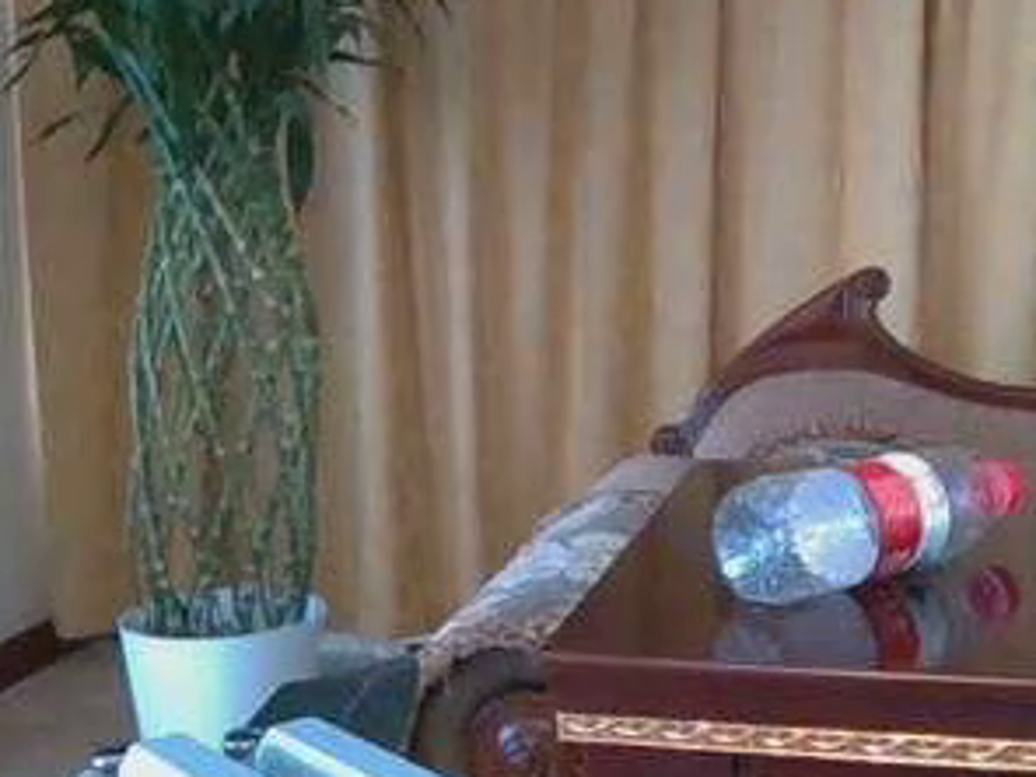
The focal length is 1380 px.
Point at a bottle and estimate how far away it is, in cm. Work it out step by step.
Pixel: (799, 537)
Opposite edges: (860, 464), (882, 574)
Size in the image = sqrt((882 - 860)^2 + (574 - 464)^2) = 112 px
Real size: about 5.6 cm
Distance from the camera = focal length * real size / size in the image = 1380 * 5.6 / 112 = 69.0 cm
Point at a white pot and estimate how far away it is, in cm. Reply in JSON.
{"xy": [194, 687], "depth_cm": 211.6}
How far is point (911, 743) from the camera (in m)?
0.595
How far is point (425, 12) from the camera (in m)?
2.743
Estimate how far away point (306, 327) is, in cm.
224.1
